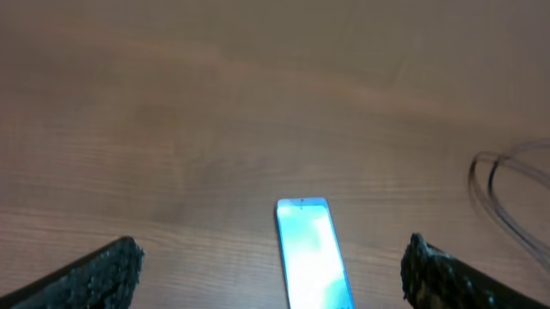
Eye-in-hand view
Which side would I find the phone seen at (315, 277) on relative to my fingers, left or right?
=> Looks like right.
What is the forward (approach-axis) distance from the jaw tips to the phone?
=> It's 16.3 centimetres.
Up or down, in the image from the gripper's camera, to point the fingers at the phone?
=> Should be down.
